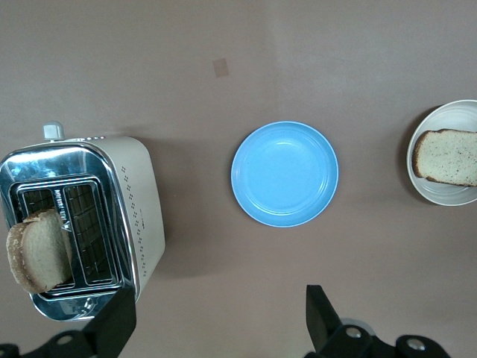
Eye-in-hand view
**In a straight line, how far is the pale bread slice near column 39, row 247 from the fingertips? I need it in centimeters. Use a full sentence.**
The separation between the fingertips and the pale bread slice near column 39, row 247 measures 31.0 cm.

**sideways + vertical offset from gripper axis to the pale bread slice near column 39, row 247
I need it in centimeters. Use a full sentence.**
Aligning the claw with the pale bread slice near column 39, row 247 in the gripper frame takes 24.2 cm left and 3.7 cm down.

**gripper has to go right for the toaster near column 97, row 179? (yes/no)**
no

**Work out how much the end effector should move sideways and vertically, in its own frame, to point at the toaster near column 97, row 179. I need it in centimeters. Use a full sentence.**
The sideways and vertical offset from the gripper's axis to the toaster near column 97, row 179 is 17.2 cm left and 4.8 cm up.

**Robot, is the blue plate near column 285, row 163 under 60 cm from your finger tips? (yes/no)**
yes

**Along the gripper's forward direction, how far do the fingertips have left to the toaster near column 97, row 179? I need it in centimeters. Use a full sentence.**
The approach depth from the fingertips to the toaster near column 97, row 179 is about 20.5 cm.

